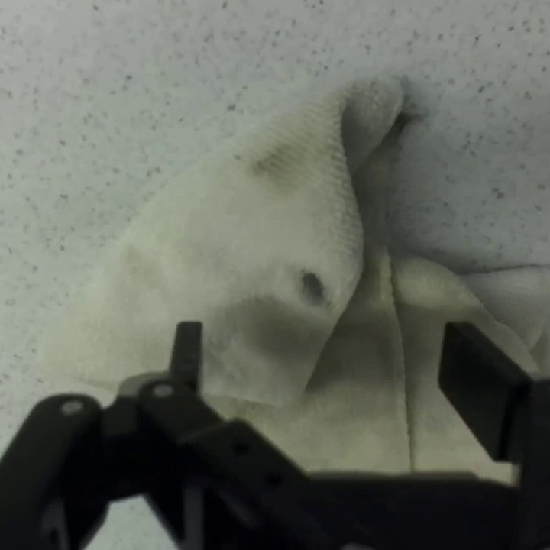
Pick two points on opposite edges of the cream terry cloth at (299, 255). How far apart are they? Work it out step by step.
Actual size ≈ 16.4 cm
Edges: (154, 199), (547, 350)
Apparent size = √((547 - 154)² + (350 - 199)²) = 421 px
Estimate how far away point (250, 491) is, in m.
0.084
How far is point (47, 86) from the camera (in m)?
0.184
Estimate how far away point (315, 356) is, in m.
0.195
